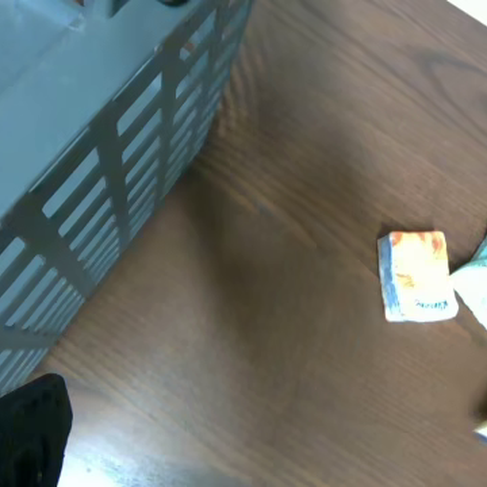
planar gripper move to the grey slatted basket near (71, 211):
left: 7.5 centimeters, up: 1.2 centimeters
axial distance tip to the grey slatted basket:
7.9 centimeters
